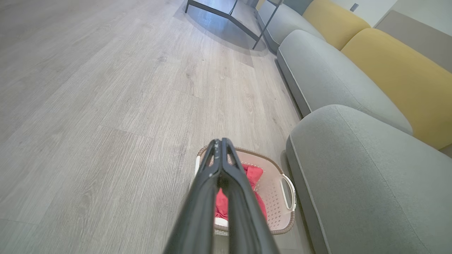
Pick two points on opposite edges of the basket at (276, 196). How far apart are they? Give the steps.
True span ≈ 22.9 cm
Edge pixels: (258, 153), (290, 229)
Span in pixels = √((290 - 258)² + (229 - 153)²) = 82 px
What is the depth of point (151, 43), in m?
1.01
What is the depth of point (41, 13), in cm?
79.2
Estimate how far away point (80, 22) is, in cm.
86.9
